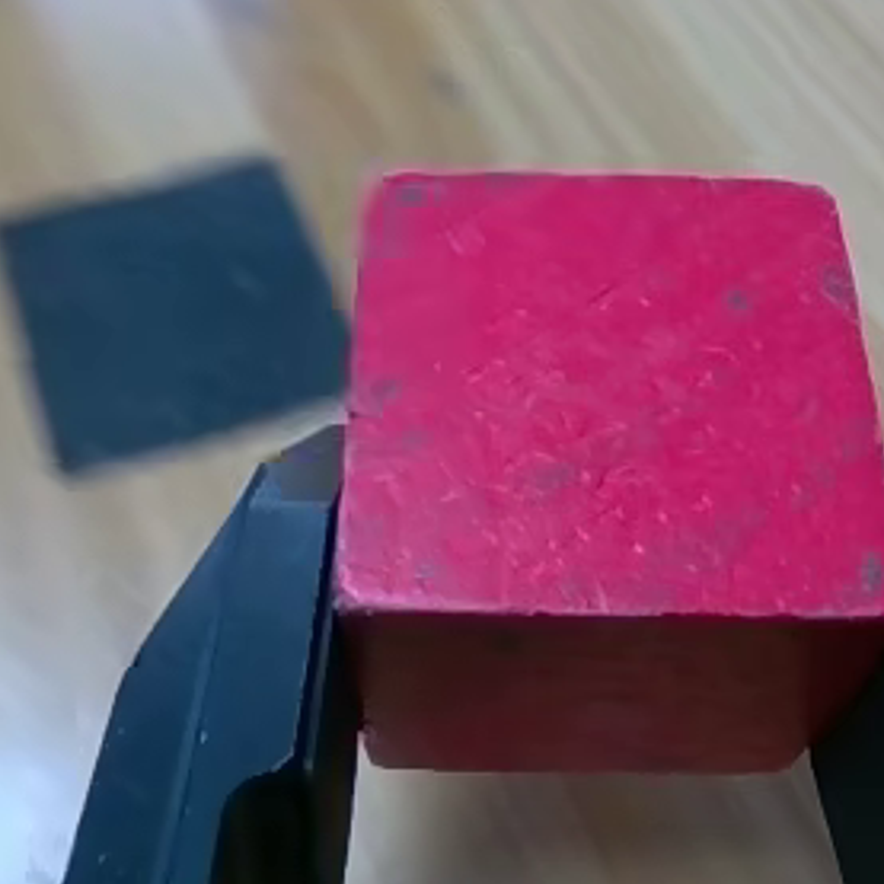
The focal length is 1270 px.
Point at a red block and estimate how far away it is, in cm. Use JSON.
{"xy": [623, 540], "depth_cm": 9.3}
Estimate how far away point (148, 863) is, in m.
0.073
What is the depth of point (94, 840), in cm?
7.5
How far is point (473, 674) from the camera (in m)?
0.098
